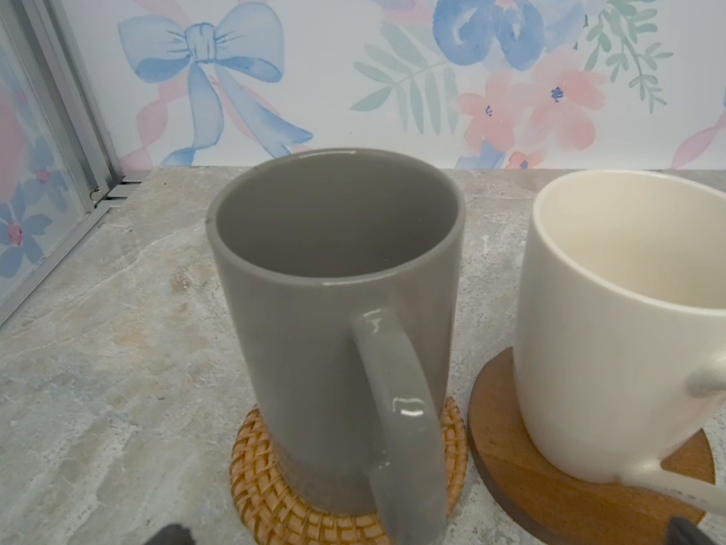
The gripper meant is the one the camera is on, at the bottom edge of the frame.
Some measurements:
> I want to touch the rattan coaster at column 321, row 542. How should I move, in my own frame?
3.7 cm to the left, 7.5 cm down, 5.2 cm forward.
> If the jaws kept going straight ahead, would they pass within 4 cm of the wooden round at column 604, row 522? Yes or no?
No.
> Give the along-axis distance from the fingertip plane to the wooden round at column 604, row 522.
Around 5.8 cm.
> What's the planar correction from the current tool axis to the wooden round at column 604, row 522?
7.2 cm to the right, 7.2 cm down.
